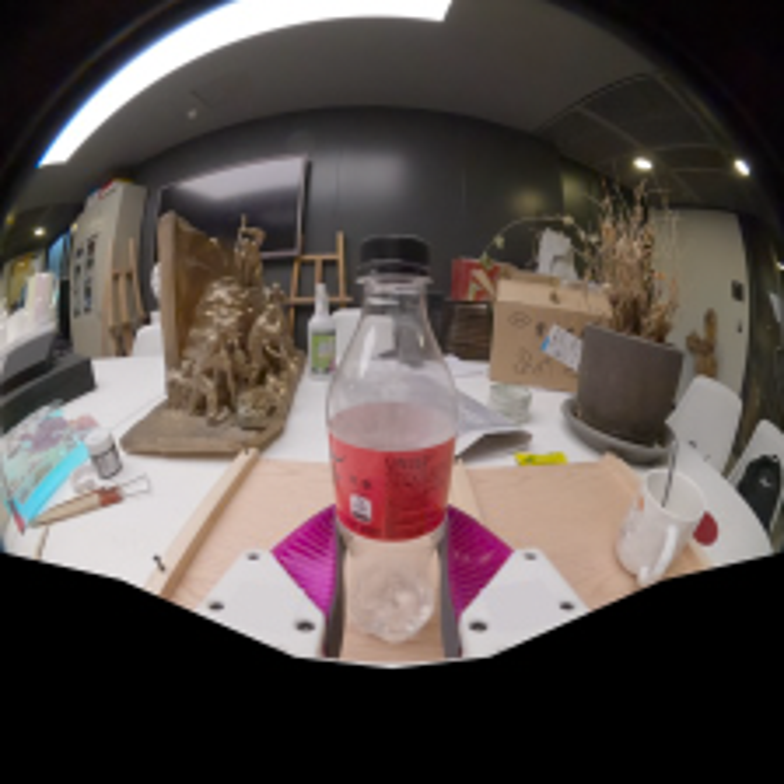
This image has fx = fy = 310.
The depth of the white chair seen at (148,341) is 55.6 inches.
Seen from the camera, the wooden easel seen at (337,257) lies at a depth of 83.9 inches.
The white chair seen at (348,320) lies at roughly 66.3 inches from the camera.
